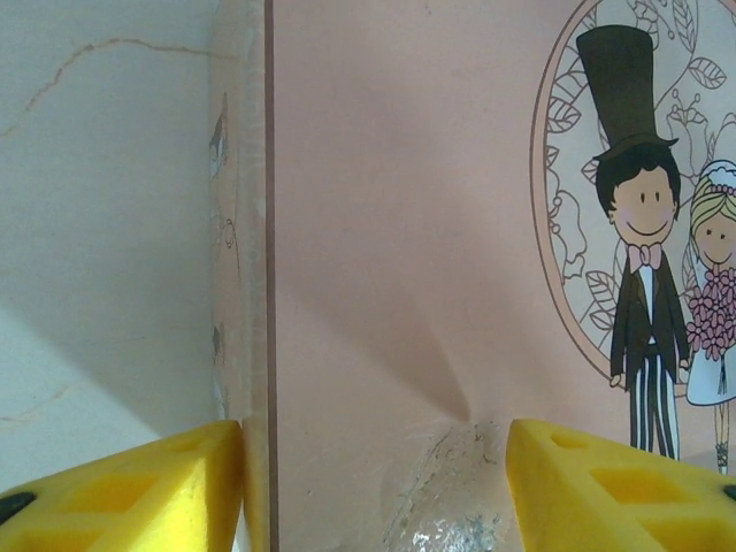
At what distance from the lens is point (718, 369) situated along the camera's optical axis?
0.410ft

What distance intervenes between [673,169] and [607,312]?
0.044 metres

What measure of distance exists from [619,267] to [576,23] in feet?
0.186

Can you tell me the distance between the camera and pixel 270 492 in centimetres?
7.6

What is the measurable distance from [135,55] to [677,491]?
0.567 ft

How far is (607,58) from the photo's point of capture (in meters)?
0.105

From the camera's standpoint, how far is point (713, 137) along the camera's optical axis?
0.403 feet

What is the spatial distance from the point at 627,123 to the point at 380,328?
0.265 ft

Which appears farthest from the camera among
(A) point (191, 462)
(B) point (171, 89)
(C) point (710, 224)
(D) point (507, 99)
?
(B) point (171, 89)

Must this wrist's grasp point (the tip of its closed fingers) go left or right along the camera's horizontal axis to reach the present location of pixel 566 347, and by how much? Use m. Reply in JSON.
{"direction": "right", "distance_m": 0.042}

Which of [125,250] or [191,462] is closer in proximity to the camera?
[191,462]

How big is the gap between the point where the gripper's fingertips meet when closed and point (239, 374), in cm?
3.2

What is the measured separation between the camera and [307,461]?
7.7cm

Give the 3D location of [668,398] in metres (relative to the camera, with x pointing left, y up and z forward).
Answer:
(-0.078, -0.032, 0.116)

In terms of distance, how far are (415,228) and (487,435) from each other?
45mm

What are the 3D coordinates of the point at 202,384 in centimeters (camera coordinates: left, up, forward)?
(5.5, -3.7, 14.9)

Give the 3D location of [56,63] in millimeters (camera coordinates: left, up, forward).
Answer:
(92, 62, 132)

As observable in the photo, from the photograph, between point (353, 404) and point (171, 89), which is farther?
point (171, 89)

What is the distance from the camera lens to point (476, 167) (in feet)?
0.297

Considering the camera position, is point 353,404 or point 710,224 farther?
point 710,224

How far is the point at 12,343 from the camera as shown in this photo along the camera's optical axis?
128 mm

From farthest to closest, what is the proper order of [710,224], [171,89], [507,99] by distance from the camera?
[171,89], [710,224], [507,99]

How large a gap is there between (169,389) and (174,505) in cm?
8.9

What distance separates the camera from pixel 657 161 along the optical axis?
11.3 cm

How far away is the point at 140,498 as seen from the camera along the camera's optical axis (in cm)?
6.4

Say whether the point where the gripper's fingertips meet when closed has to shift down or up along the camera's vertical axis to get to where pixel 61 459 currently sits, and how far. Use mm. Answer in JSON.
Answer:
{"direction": "down", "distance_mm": 21}

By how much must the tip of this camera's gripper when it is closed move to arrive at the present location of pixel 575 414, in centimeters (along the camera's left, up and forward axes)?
(-4.5, 0.3, 0.9)
